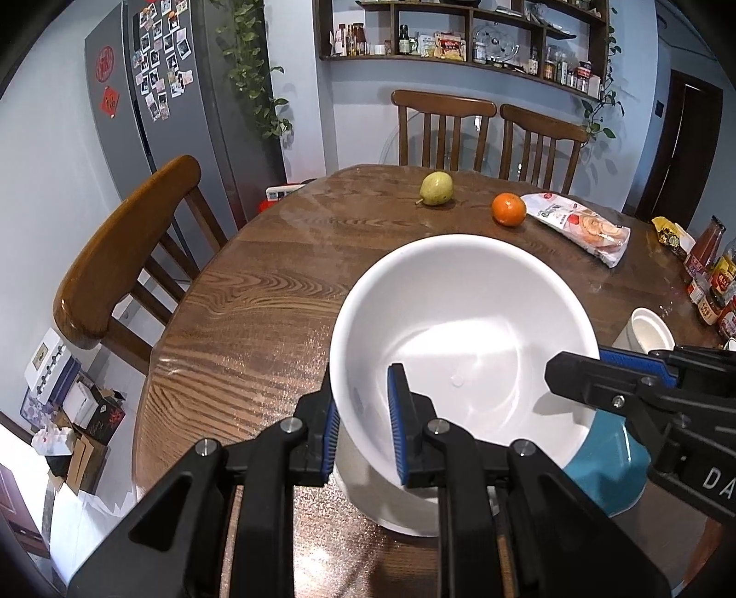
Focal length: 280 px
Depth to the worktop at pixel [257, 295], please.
About 333 millimetres.
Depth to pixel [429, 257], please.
About 131 millimetres.
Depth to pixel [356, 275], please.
About 350 millimetres.
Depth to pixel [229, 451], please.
About 68 millimetres.
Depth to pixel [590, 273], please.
About 349 millimetres.
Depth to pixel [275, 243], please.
About 406 millimetres.
